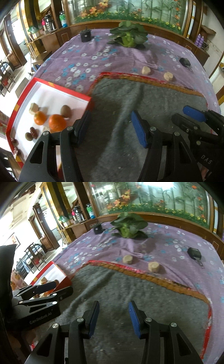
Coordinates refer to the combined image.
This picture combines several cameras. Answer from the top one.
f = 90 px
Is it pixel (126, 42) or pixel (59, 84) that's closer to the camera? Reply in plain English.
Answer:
Pixel (59, 84) is in front.
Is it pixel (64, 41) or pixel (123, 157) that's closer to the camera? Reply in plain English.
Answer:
Pixel (123, 157) is in front.
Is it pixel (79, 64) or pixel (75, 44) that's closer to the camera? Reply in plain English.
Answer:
Pixel (79, 64) is in front.
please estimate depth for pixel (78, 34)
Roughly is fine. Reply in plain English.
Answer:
The depth is 45 centimetres.
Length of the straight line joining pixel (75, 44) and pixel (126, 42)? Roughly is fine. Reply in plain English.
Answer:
roughly 26 centimetres
